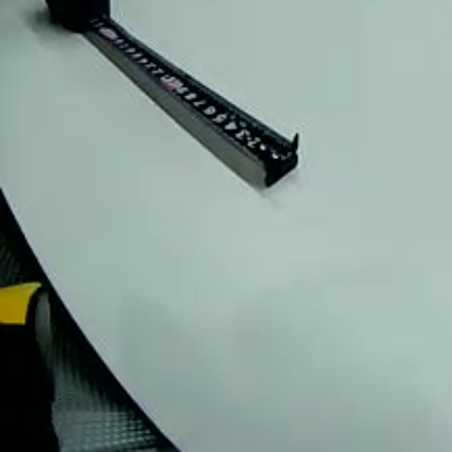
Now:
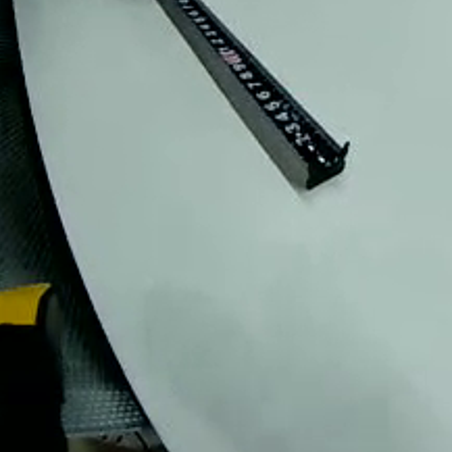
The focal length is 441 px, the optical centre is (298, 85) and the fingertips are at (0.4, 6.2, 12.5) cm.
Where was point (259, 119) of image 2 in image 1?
[208, 132]
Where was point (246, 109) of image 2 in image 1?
[194, 125]
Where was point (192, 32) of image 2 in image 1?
[131, 67]
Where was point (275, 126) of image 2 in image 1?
[226, 135]
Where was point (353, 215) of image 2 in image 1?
[315, 208]
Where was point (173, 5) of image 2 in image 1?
[110, 46]
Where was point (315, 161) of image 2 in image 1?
[269, 159]
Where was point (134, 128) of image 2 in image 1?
[89, 158]
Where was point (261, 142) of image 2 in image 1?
[213, 152]
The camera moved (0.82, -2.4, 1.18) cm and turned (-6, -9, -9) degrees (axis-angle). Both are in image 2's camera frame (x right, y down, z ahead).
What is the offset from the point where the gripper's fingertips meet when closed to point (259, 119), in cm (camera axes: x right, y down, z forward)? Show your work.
Match in image 1: (208, 132)
Lens distortion: small
Corrected for the turn = (208, 132) rotated by (6, 9, 9) degrees = (276, 76)
Disparity in y = 76 − 119 = -43 px
Pixels from centre = 76 − 85 = -9 px
Depth = (focal length × move down − pixels from centre × move ahead) / disparity = (441 × (-2.4) − (-9) × 1.18) / (-43) = (-1058.4 − (-10.62)) / (-43) = -1047.78 / (-43) = 24.4 cm
Right of the camera = (x − centre x) × depth / focal length = (259 − 298) × 24.4 / 441 = -2.2 cm
Down from the camera = (y − centre y) × depth / focal length = (119 − 85) × 24.4 / 441 = 1.9 cm
From the fingertips = (right, down, depth) − fingertips = (-2.2, 1.9, 24.4) − (0.4, 6.2, 12.5) = (-2.6, -4.3, 11.9) cm
Between the fingers? no
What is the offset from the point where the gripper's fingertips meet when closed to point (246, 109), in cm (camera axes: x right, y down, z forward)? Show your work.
Match in image 1: (194, 125)
Lens distortion: small
Corrected for the turn = (194, 125) rotated by (6, 9, 9) degrees = (264, 67)
Disparity in y = 67 − 109 = -42 px
Pixels from centre = 67 − 85 = -18 px
Depth = (focal length × move down − pixels from centre × move ahead) / disparity = (441 × (-2.4) − (-18) × 1.18) / (-42) = (-1058.4 − (-21.24)) / (-42) = -1037.16 / (-42) = 24.7 cm
Right of the camera = (x − centre x) × depth / focal length = (246 − 298) × 24.7 / 441 = -2.9 cm
Down from the camera = (y − centre y) × depth / focal length = (109 − 85) × 24.7 / 441 = 1.3 cm
From the fingertips = (right, down, depth) − fingertips = (-2.9, 1.3, 24.7) − (0.4, 6.2, 12.5) = (-3.3, -4.9, 12.2) cm
Between the fingers? no
